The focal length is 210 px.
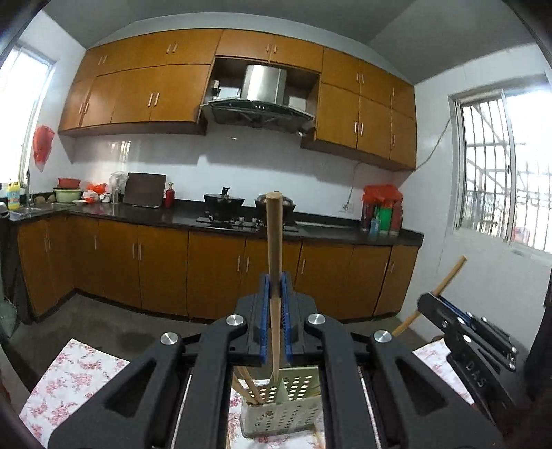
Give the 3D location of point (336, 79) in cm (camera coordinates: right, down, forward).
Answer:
(53.3, -125.8, 148.5)

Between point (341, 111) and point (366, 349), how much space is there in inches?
72.89

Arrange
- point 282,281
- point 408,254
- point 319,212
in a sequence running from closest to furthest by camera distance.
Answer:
point 282,281
point 408,254
point 319,212

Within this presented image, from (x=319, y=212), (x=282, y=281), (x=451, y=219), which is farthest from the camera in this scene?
(x=319, y=212)

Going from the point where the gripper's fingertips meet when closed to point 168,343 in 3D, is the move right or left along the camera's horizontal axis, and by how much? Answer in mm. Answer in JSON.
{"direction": "left", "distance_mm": 37}

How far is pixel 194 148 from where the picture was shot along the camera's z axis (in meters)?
1.751

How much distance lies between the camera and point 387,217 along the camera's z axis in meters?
1.901

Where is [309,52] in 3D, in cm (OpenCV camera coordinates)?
(30.2, -150.4, 140.5)

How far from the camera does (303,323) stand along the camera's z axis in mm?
76

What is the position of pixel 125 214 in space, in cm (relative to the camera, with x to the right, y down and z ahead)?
(-109.2, -6.9, 126.9)

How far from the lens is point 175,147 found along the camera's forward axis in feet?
5.639

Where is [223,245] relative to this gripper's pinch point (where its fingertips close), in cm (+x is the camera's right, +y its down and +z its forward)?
(-33.3, 10.0, 121.9)

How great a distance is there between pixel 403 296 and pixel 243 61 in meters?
2.558

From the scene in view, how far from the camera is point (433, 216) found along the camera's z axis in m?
1.512

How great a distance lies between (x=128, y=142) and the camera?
5.321 feet

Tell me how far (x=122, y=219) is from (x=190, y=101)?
0.999m

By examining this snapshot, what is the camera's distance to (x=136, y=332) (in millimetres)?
1106

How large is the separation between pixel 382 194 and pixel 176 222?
1832 millimetres

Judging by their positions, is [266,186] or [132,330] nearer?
[132,330]

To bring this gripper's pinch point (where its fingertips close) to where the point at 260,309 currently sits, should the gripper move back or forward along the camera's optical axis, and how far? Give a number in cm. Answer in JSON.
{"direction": "back", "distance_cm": 4.6}

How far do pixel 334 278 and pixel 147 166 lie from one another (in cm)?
191.0

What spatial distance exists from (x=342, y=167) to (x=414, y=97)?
3.970 feet

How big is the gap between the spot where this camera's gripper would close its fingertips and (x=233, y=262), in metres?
1.296

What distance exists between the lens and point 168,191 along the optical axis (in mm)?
1697

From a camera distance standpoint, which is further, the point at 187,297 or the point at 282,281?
the point at 187,297

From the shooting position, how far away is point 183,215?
1528 millimetres

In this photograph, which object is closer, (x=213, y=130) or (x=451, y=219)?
(x=451, y=219)
